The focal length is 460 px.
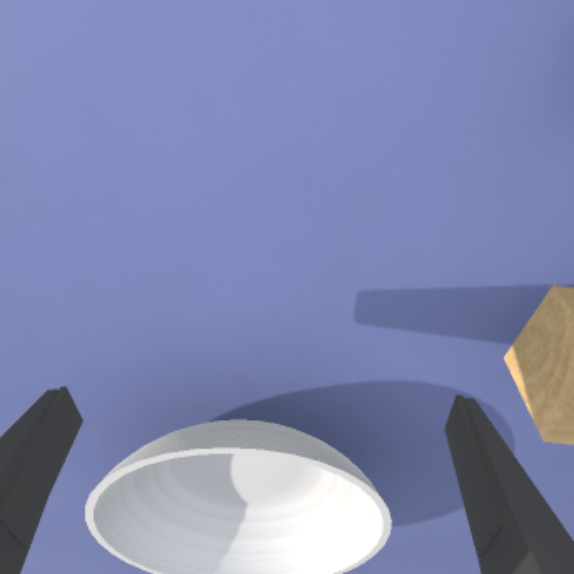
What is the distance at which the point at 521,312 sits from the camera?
14.0cm

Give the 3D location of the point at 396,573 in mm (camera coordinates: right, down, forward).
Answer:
(65, 169, 268)

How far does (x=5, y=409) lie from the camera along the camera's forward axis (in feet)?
0.575

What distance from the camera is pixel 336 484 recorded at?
0.620ft

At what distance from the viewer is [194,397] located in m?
0.169

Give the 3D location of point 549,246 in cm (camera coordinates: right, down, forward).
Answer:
(7.3, -1.1, 12.5)

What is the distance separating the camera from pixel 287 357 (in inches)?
6.09

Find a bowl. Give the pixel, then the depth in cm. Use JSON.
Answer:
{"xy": [239, 508], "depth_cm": 21.0}

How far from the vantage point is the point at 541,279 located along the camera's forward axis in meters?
0.132

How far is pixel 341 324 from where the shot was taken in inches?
5.70

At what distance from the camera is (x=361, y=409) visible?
0.172m
